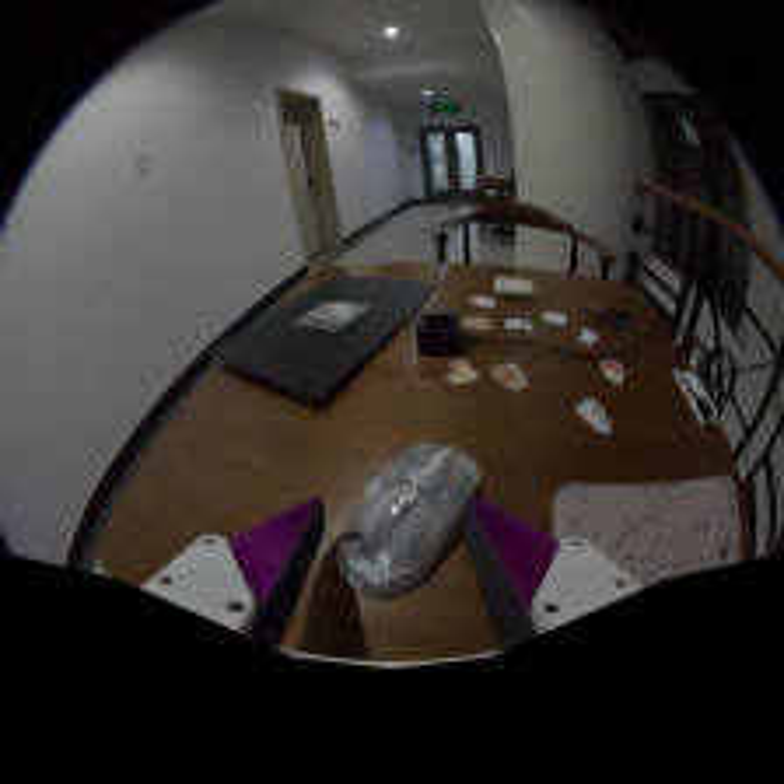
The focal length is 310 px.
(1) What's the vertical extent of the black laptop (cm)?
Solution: I'd say 1.8 centimeters.
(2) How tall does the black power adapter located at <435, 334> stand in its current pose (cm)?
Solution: I'd say 3.1 centimeters.
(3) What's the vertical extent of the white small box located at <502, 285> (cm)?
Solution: It's 1.8 centimeters tall.
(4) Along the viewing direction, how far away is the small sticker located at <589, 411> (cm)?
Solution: About 26.1 centimeters.
